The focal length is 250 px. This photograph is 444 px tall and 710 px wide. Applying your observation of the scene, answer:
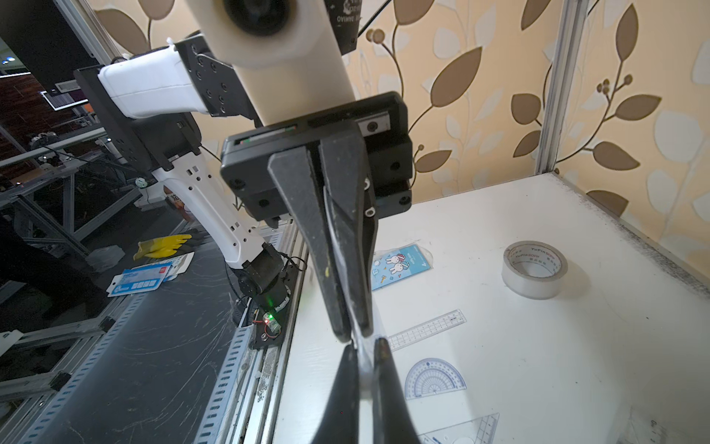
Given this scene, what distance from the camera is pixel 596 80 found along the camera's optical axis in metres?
0.547

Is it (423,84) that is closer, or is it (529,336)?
(529,336)

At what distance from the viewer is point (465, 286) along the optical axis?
49.1 cm

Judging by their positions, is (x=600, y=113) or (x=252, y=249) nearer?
(x=252, y=249)

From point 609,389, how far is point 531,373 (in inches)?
3.34

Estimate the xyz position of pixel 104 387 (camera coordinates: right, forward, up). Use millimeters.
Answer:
(-534, 515, -328)

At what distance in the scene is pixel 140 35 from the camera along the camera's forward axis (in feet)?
1.859

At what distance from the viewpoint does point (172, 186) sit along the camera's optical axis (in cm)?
37.4

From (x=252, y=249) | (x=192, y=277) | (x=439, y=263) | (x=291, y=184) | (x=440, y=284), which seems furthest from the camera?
(x=192, y=277)

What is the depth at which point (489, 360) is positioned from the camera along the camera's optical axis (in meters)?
0.379

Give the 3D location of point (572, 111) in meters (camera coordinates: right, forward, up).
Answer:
(0.535, 0.626, 0.250)

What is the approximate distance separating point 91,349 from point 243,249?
0.525 m

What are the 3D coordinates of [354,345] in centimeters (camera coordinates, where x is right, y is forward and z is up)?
(-0.2, 9.4, -4.5)

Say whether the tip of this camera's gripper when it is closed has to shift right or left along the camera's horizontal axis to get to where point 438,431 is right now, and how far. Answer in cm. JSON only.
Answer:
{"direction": "right", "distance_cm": 10.2}

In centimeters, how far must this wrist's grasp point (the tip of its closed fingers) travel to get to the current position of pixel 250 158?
10.2

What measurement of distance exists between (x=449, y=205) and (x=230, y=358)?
62.2cm

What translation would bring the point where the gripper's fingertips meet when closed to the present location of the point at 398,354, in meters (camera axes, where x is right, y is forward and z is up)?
(0.063, 0.324, -0.165)

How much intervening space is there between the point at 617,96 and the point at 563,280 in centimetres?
39.1

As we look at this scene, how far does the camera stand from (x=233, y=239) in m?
0.445

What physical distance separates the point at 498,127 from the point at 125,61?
0.776m

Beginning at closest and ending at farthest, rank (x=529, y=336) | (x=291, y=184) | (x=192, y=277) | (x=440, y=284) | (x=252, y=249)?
(x=291, y=184) → (x=529, y=336) → (x=252, y=249) → (x=440, y=284) → (x=192, y=277)

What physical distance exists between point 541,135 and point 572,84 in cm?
13.7

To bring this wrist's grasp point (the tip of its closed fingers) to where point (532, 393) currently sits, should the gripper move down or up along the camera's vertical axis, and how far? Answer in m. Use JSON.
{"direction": "down", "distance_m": 0.171}

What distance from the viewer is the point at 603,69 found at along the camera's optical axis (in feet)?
1.731

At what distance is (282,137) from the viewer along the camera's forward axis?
0.436 ft

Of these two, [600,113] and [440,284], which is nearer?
[440,284]

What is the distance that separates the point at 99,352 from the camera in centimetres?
59.2
